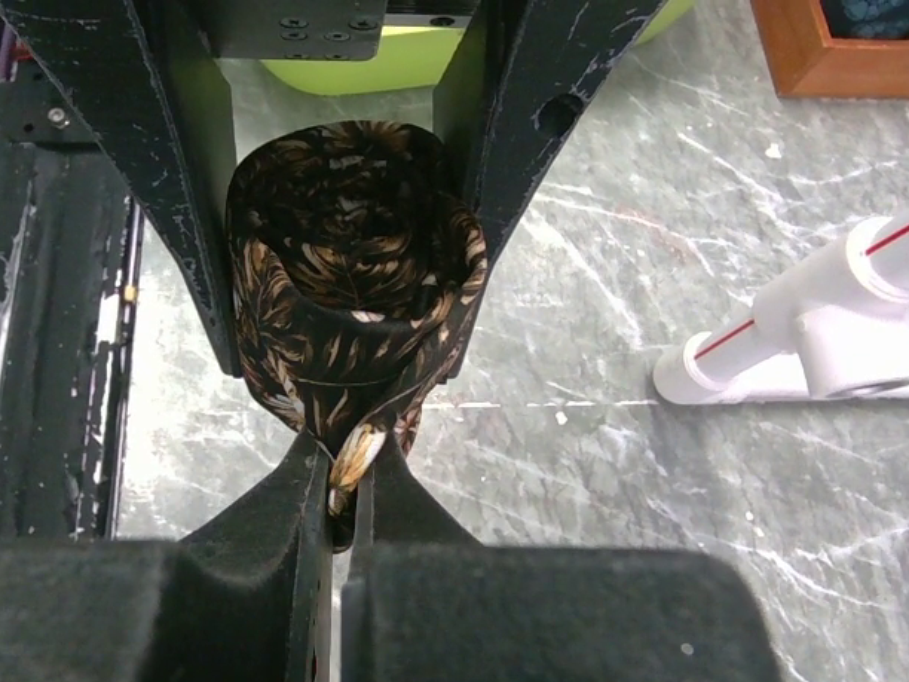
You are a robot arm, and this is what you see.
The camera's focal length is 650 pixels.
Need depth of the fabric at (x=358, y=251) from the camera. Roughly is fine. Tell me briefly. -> From the lens, the fabric at (x=358, y=251) is about 0.13 m away.
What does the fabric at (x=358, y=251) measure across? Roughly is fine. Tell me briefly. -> Measured across, the fabric at (x=358, y=251) comes to 0.05 m.
